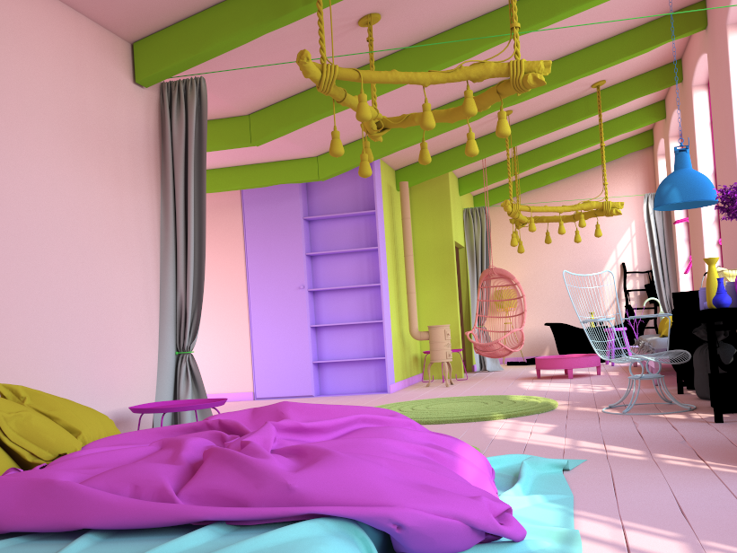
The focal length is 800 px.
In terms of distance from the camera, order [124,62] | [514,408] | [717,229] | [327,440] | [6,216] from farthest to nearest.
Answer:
1. [717,229]
2. [514,408]
3. [124,62]
4. [6,216]
5. [327,440]

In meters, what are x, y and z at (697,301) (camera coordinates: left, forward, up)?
(-2.92, 6.96, -0.22)

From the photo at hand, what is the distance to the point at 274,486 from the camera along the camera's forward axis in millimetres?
2534

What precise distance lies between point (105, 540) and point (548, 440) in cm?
349

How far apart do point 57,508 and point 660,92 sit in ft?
37.2

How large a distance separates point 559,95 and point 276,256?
4.24 metres

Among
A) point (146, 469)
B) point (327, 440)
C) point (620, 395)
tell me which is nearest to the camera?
point (146, 469)

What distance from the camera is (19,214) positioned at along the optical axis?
4397 mm

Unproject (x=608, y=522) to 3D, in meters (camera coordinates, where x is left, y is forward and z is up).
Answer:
(-0.95, 3.10, -0.98)

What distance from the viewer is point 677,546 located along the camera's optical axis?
2718 millimetres

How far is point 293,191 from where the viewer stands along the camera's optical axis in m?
10.5

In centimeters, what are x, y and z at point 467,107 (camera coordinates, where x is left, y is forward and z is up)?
(-64, 518, 109)

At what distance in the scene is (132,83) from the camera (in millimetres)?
5668

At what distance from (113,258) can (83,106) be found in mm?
961

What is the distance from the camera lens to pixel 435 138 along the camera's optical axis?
10.5 metres

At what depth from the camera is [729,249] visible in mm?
8139

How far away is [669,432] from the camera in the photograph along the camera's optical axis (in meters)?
5.28

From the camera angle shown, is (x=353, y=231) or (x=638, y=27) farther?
(x=353, y=231)

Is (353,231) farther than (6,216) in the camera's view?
Yes

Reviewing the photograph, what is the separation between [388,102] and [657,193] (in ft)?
10.3

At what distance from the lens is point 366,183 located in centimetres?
1050

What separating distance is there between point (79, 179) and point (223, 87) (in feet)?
7.33
